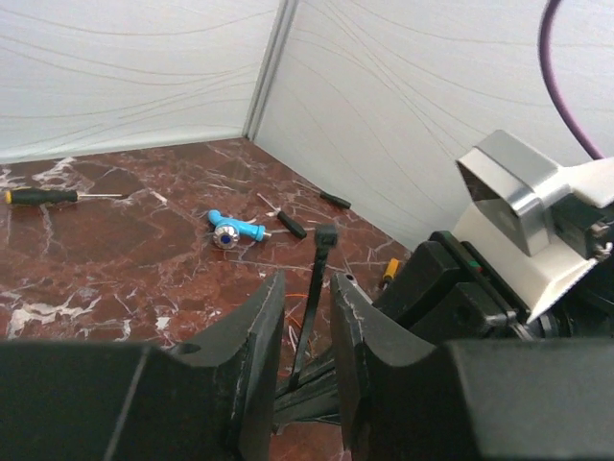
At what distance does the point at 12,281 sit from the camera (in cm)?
40.8

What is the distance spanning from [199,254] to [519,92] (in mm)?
627

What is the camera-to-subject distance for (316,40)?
84.3 cm

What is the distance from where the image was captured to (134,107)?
695mm

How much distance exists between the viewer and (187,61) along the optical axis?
28.76 inches

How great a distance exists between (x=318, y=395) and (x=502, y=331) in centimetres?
9.8

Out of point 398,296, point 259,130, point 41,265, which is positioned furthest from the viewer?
point 259,130

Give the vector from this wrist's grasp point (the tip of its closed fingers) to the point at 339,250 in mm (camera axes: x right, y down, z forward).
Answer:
(64, 16, 550)

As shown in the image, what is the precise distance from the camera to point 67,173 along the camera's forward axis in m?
0.591

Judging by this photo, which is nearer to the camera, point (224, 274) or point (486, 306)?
point (486, 306)

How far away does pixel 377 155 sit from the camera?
2.802 ft

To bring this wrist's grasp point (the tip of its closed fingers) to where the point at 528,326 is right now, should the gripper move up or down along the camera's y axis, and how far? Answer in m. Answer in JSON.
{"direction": "down", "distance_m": 0.023}

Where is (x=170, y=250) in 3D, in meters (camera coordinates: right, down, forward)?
(-0.198, 0.026, 0.538)

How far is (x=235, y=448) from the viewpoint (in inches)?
2.77

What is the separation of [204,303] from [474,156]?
1.324 ft

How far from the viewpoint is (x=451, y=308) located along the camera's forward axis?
0.543 ft

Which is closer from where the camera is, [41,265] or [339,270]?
[41,265]

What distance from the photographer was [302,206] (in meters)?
0.784

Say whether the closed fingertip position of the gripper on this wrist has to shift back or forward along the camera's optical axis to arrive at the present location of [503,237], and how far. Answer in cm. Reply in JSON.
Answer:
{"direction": "forward", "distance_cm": 2.3}

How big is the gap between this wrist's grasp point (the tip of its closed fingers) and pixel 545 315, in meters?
0.135

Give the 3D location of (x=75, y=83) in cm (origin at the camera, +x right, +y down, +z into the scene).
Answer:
(-37.0, -23.6, 59.1)

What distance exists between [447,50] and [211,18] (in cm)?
45.7

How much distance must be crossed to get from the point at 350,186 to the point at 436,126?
0.242m

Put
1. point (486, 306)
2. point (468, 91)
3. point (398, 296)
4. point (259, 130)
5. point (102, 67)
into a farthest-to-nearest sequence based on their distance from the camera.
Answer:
point (259, 130)
point (468, 91)
point (102, 67)
point (398, 296)
point (486, 306)

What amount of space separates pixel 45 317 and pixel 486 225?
427mm

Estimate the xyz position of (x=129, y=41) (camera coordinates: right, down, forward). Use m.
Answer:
(-0.297, -0.317, 0.620)

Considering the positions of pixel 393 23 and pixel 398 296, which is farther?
pixel 393 23
